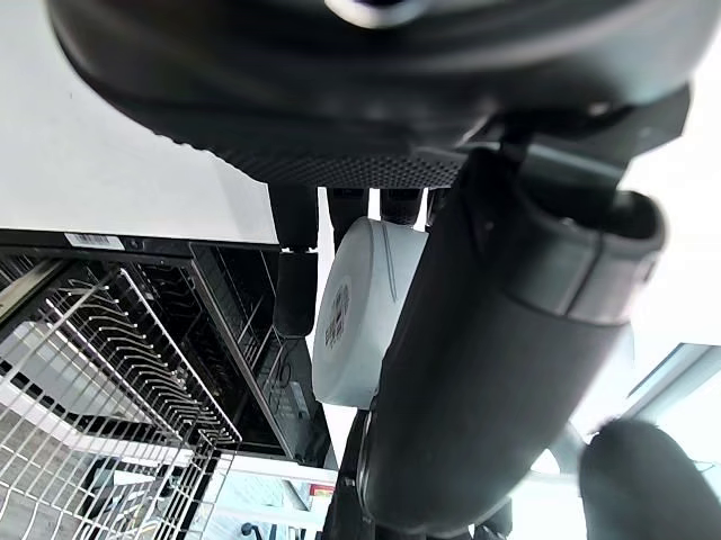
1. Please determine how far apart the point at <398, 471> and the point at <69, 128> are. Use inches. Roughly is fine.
12 inches
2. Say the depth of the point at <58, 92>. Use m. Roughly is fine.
0.22 meters
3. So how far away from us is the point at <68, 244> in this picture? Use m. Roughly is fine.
0.33 meters
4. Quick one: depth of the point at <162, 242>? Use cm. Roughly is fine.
31 centimeters
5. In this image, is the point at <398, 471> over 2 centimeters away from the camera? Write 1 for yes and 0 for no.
1
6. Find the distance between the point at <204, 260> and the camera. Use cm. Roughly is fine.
33 centimeters
